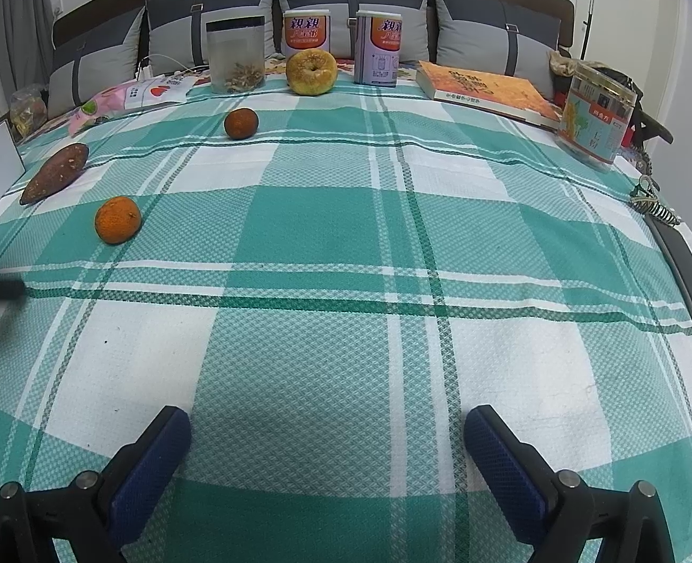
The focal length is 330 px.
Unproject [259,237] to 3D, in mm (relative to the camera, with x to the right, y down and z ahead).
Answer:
(-46, -24, 172)

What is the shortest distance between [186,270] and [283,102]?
0.942 feet

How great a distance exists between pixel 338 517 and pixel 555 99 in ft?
4.947

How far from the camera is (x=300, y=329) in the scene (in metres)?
0.133

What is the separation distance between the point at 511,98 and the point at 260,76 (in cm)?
36.8

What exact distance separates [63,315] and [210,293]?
93 mm

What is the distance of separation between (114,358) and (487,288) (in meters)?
0.181

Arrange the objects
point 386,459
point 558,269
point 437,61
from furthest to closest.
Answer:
point 437,61
point 558,269
point 386,459

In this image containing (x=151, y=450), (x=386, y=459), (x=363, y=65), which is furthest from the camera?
(x=363, y=65)

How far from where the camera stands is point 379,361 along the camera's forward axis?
0.410ft

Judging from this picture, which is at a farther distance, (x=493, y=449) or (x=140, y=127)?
(x=140, y=127)

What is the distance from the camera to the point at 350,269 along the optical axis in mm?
158

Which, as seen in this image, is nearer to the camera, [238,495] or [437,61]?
[238,495]

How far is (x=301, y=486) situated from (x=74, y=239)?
22.2 centimetres

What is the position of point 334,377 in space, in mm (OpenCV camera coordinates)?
(-4, 36, 119)

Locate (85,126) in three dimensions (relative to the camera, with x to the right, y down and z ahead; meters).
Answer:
(-0.414, -0.271, 0.362)

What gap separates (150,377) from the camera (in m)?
0.113

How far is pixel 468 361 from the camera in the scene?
0.126m

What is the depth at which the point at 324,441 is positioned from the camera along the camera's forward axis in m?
0.102

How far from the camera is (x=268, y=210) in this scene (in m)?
0.189

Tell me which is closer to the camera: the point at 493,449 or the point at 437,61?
the point at 493,449

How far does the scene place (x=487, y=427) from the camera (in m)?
0.088

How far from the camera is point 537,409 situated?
11.1 cm
